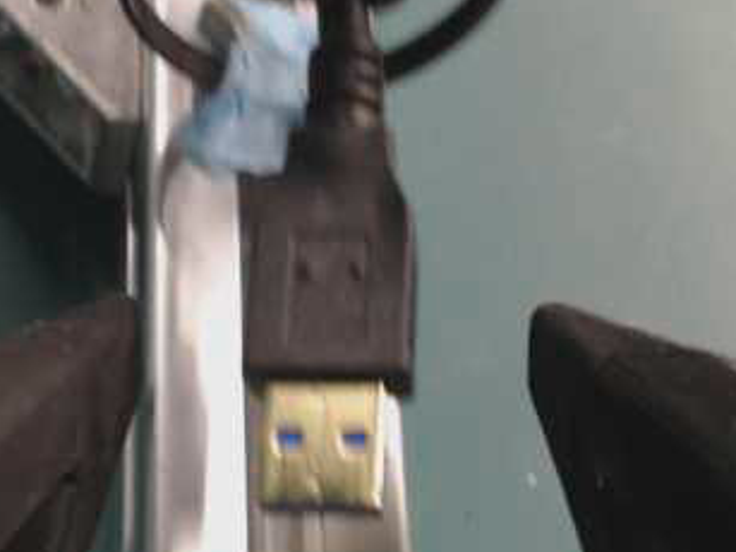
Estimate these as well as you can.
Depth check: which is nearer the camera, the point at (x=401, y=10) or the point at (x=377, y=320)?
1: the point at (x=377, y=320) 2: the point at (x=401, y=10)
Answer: 1
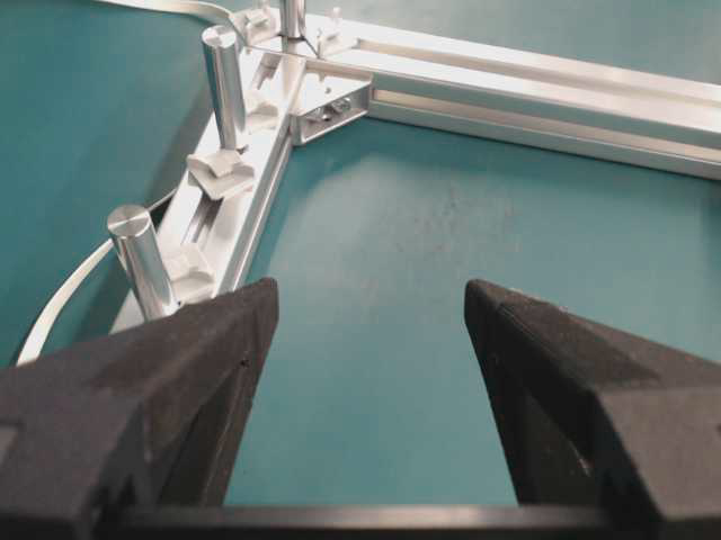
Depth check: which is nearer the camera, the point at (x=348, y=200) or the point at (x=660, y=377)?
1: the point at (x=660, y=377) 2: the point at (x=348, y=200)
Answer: 1
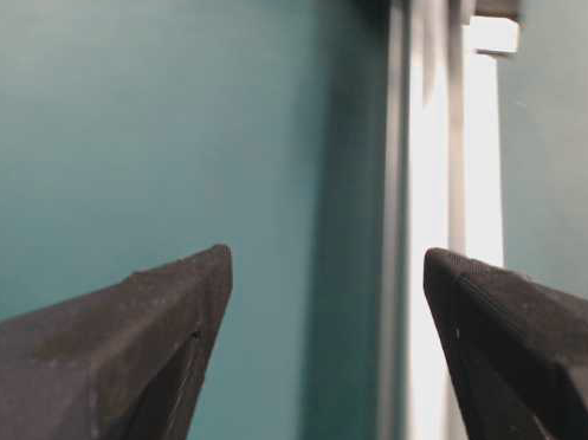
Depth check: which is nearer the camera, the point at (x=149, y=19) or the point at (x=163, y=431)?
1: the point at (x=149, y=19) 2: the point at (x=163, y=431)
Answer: 2
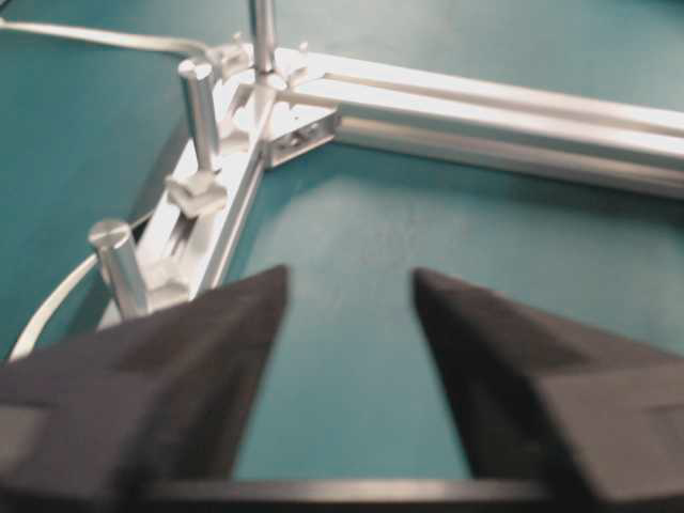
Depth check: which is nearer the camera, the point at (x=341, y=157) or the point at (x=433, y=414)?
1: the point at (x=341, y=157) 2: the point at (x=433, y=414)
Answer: 2
